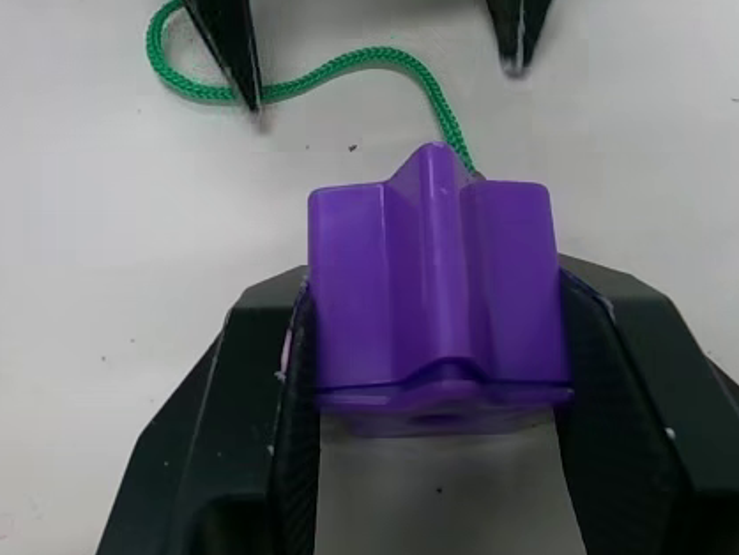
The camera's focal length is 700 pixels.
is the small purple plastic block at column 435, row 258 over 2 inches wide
No
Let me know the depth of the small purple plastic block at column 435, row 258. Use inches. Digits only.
3.0
